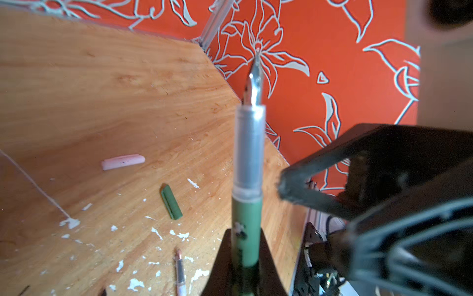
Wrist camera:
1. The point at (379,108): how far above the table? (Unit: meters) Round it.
around 0.32 m
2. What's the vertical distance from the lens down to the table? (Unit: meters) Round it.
around 0.30 m
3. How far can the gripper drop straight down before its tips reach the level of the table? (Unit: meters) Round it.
around 0.22 m
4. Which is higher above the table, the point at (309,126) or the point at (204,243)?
the point at (309,126)
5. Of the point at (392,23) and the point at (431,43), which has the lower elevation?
the point at (431,43)
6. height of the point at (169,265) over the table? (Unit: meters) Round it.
around 0.00 m
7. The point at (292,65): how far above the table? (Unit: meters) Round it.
around 0.20 m
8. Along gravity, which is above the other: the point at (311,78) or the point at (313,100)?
the point at (311,78)
